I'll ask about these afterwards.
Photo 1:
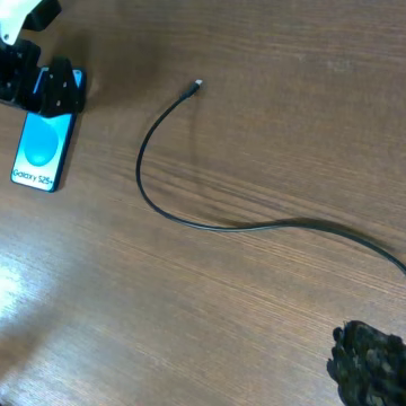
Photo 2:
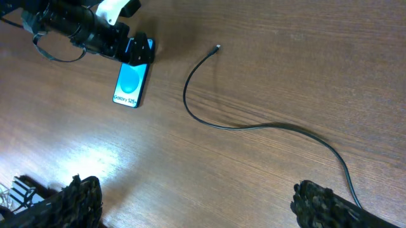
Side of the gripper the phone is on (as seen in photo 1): left
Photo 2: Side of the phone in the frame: left.
